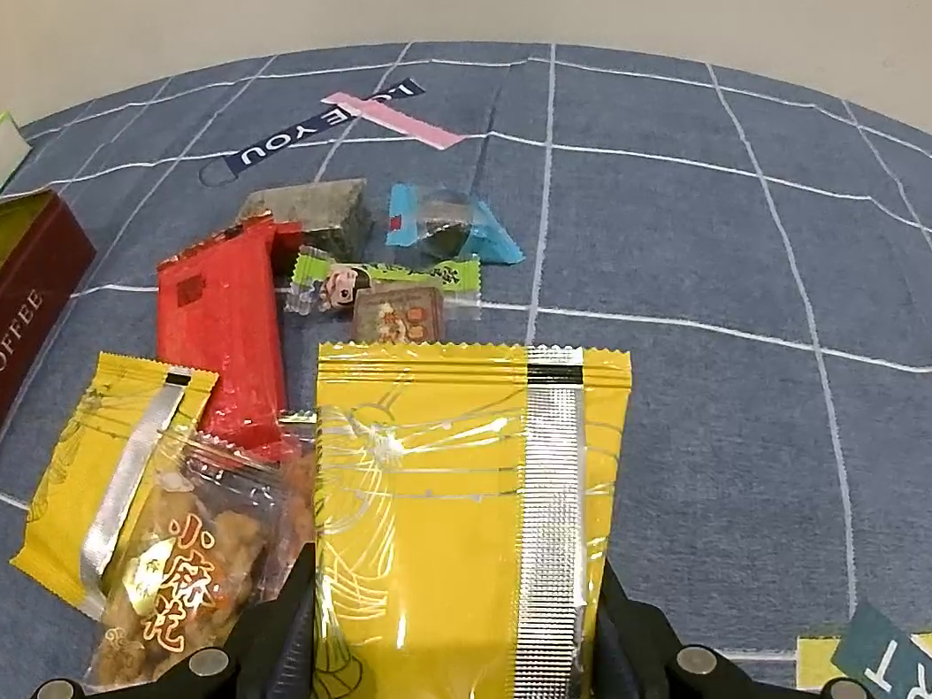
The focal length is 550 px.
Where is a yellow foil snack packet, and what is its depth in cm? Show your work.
Pixel: (465, 468)
Opposite edges: (317, 561), (601, 570)
Apparent span = sqrt((601 - 317)^2 + (570 - 561)^2) = 284 px
Actual span ≈ 5.6 cm
Distance = focal length * actual span / apparent span = 550 * 5.6 / 284 = 10.8 cm
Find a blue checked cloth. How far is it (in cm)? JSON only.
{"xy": [874, 403], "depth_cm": 17.8}
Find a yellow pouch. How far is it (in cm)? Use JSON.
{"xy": [132, 400], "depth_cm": 18.5}
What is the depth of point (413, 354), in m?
0.12
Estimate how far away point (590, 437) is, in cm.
11.2
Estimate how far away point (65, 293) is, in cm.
25.4
